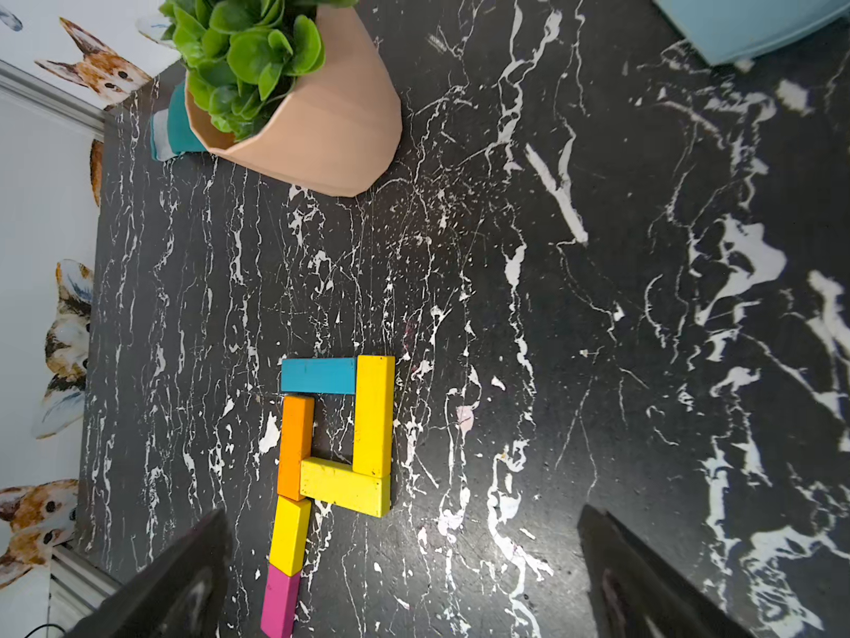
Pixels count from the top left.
Query: How far is it, along the gripper's heading, from the fingertips to the magenta-pink block seen at [283, 586] in inches? Number only.
Result: 5.2
Query: Is the separation between the teal block seen at [308, 375] and the tool tip below 5 inches? (Y/N)
Result: N
Query: How far are the tips of the gripper jaws from the orange block seen at [297, 406] in inches? Number only.
Result: 10.4
